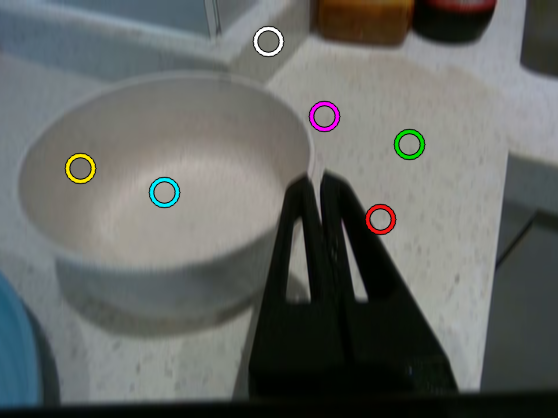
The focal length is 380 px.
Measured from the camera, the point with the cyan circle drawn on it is 0.205 meters away.
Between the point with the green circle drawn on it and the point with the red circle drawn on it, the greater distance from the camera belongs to the point with the green circle drawn on it.
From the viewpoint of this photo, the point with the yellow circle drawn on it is 0.181 meters away.
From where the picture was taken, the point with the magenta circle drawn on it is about 0.252 meters away.
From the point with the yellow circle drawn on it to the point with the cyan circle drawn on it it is 0.042 meters.
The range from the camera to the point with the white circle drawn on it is 0.261 meters.
